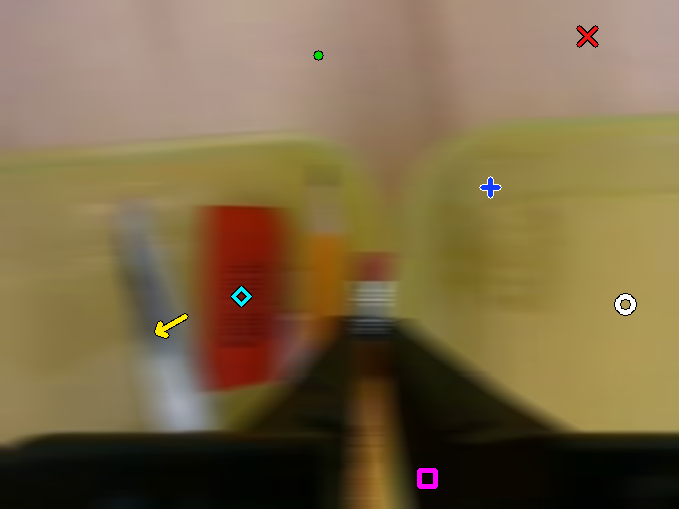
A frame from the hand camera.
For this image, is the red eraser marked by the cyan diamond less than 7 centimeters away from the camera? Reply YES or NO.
NO

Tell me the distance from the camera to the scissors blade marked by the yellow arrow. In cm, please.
13.1 centimeters

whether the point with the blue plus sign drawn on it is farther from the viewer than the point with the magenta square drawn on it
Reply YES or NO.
YES

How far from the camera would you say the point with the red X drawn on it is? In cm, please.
13.5 centimeters

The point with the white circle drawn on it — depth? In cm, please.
15.9 centimeters

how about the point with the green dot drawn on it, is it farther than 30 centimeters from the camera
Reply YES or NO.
NO

